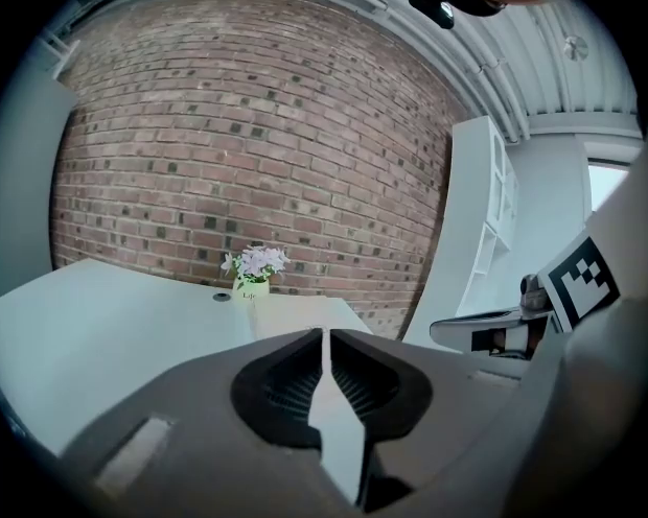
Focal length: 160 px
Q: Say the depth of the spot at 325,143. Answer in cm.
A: 52.3 cm
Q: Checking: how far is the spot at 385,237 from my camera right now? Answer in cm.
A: 73.0 cm
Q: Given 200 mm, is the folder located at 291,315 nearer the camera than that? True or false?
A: false
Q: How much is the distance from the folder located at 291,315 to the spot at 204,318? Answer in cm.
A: 23.8 cm
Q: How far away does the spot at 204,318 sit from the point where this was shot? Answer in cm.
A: 34.8 cm
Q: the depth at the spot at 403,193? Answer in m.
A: 0.706 m
